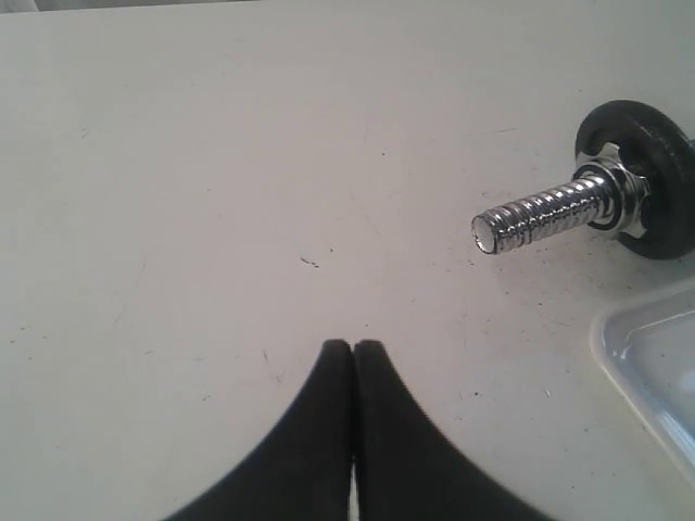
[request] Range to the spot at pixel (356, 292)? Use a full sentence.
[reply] The camera's distance to the spot at pixel (356, 292) comes out to 11.7 in.
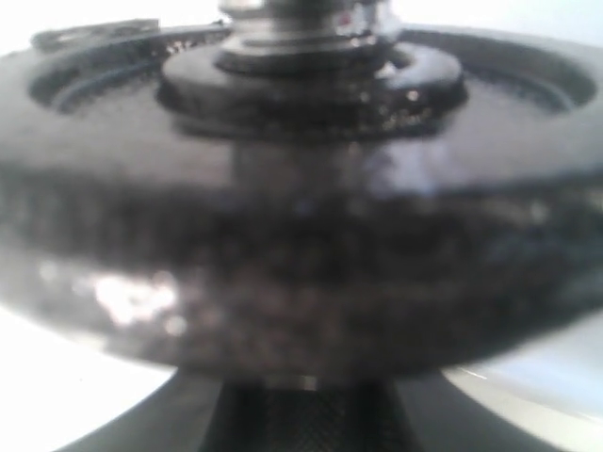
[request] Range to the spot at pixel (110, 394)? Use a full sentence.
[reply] The camera's distance to the spot at pixel (110, 394) comes out to 8.8 in.
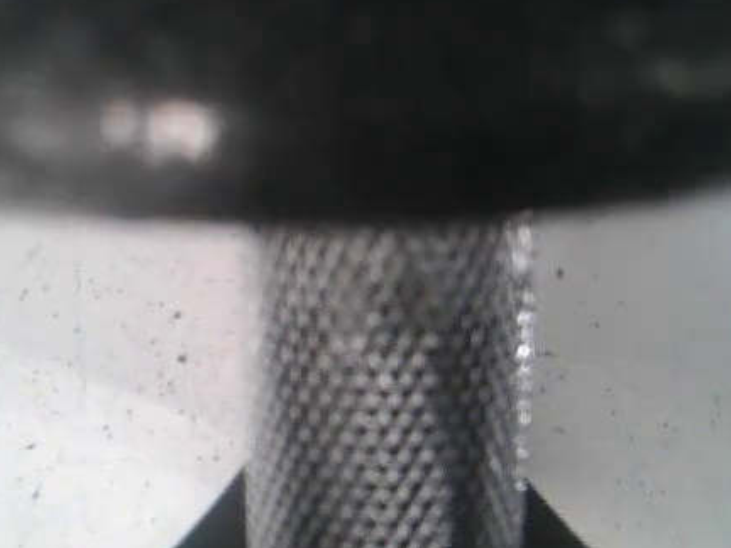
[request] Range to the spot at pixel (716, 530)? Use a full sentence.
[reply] The camera's distance to the spot at pixel (716, 530) comes out to 5.0 in.
